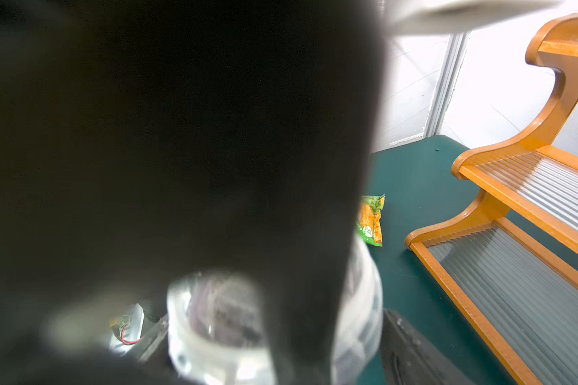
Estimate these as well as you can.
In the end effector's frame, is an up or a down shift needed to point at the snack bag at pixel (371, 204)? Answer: down
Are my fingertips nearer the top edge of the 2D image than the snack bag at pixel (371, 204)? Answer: no
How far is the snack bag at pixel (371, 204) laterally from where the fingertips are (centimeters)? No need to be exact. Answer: 19 right
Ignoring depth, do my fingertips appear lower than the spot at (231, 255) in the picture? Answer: yes
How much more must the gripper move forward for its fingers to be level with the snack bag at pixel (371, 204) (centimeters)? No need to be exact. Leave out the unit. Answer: 36
